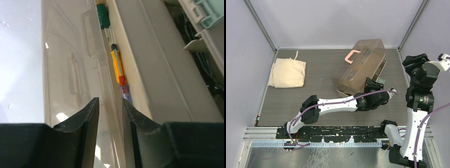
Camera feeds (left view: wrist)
In this image, the screwdrivers at (117,64) sits on the gripper's right.
Measured along the approach axis, the fingertips are short of the screwdrivers at (117,64) by 13.8 centimeters.
